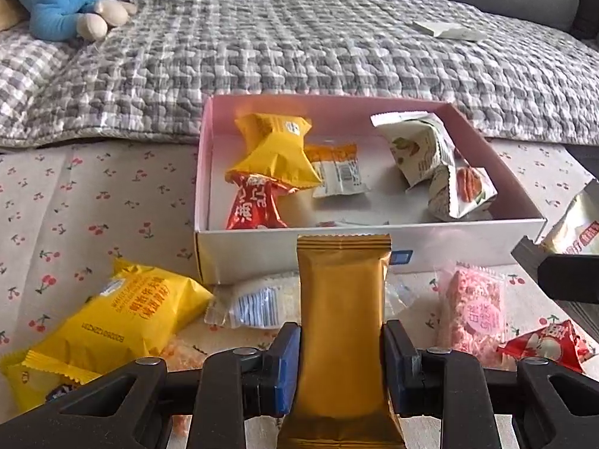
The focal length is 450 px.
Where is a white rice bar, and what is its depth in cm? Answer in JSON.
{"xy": [256, 305], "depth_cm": 24.6}
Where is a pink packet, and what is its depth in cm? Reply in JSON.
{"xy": [473, 311], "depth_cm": 25.5}
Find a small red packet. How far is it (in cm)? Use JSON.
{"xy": [547, 344], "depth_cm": 22.8}
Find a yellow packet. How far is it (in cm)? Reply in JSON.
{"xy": [277, 151], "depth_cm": 33.0}
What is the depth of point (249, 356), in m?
0.102
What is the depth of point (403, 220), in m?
0.358
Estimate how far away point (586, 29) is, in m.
0.998
